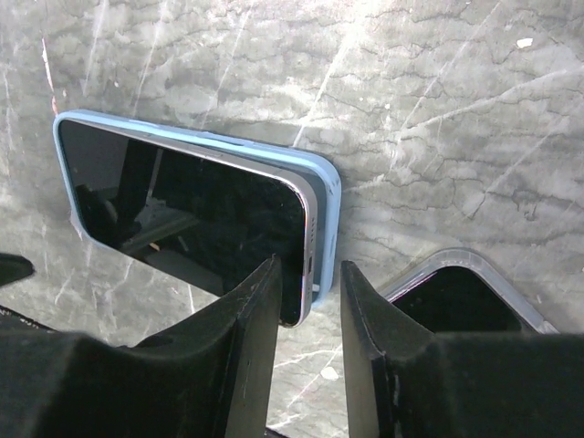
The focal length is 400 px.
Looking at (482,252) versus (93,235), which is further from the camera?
(93,235)

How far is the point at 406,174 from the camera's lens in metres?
0.15

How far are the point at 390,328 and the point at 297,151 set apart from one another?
0.10 metres

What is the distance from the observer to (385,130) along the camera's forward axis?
150 mm

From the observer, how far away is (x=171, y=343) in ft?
0.23

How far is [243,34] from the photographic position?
15.7 cm

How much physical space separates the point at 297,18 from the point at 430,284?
114 mm

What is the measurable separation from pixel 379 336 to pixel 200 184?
11.7 centimetres

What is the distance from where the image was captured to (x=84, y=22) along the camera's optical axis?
18.7 centimetres

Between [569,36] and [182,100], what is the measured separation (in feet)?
0.50

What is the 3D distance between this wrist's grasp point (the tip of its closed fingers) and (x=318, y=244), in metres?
0.02

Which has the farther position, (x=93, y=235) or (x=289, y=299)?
(x=93, y=235)

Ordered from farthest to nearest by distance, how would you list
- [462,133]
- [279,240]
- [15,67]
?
[15,67]
[279,240]
[462,133]

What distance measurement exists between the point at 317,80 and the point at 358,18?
0.088 ft

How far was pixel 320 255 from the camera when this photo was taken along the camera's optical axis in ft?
0.55

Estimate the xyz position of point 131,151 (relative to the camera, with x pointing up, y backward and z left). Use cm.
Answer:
(3.1, -18.6, 7.3)

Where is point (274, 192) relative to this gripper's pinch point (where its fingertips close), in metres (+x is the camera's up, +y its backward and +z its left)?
(0.028, -0.001, 0.013)

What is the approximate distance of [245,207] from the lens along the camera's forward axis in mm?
163

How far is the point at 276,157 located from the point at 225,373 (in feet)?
0.35

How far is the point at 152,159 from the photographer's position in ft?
0.59

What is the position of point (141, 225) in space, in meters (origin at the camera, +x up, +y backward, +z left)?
(-0.003, -0.207, 0.075)

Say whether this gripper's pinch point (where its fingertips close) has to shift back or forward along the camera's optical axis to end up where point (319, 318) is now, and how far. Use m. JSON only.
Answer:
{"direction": "forward", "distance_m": 0.056}

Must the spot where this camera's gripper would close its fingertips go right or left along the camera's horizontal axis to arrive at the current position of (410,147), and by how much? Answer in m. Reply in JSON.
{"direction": "right", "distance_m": 0.039}

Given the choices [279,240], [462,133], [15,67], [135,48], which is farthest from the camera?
[15,67]

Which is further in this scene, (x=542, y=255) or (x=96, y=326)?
(x=96, y=326)

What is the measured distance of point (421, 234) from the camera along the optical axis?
0.531ft

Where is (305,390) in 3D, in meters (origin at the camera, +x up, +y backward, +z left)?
(-0.101, -0.235, -0.008)
